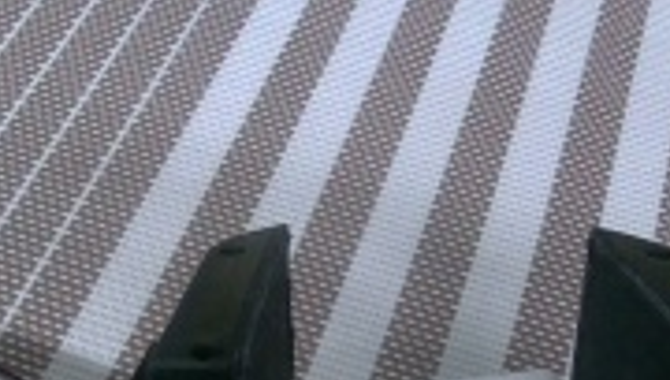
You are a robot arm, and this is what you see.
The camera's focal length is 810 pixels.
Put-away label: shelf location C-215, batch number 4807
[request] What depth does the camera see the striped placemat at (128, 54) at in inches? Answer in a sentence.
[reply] The camera is 7.5 inches from the striped placemat at (128, 54).
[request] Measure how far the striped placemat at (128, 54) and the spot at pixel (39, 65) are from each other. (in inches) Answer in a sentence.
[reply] I get 0.8 inches.
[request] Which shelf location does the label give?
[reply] C-215
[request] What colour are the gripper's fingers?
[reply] They are a very dark colour, close to black.
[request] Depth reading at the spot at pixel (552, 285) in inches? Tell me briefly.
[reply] Somewhere near 6.2 inches.
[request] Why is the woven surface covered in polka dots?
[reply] It isn't covered in polka dots; its pattern is stripes.
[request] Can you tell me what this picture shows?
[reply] It shows a close view of a woven, striped surface, with two gripper fingers reaching in from the bottom edge.
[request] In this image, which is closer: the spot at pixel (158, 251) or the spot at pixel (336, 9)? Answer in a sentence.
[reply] The closer one is the spot at pixel (158, 251).
